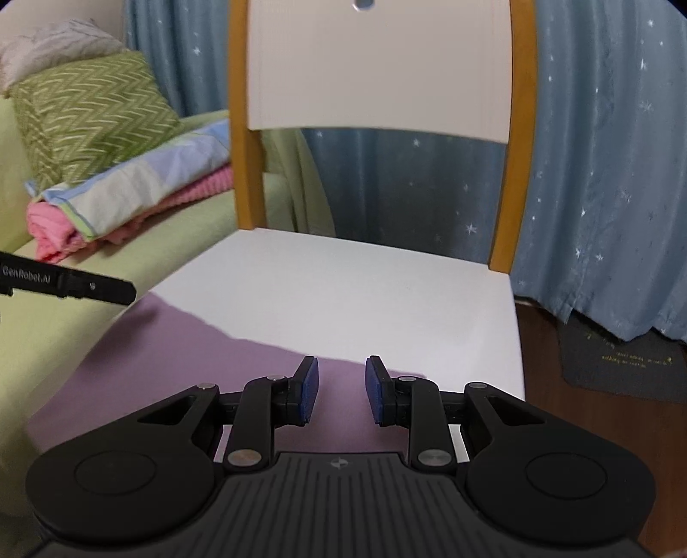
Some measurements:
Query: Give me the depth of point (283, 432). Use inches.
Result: Around 6.9 in.
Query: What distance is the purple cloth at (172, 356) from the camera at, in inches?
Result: Around 8.6 in.
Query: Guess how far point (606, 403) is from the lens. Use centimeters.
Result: Around 60.1 cm.
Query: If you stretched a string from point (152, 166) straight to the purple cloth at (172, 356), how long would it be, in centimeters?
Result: Around 44.6 cm.
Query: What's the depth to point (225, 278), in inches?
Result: Around 13.3 in.
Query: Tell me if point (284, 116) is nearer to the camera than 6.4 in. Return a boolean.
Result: False
